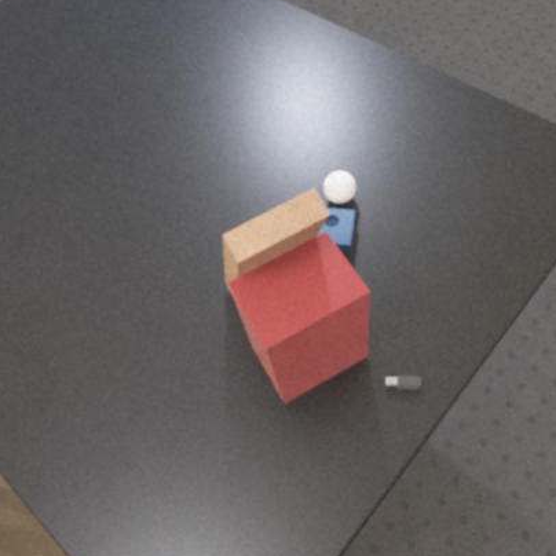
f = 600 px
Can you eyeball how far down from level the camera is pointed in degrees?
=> 60
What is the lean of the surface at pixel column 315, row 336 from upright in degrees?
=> 0
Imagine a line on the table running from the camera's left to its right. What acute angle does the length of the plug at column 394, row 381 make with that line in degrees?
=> 4
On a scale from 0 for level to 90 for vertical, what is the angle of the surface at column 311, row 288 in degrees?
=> 0
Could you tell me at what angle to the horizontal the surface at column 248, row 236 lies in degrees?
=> 23
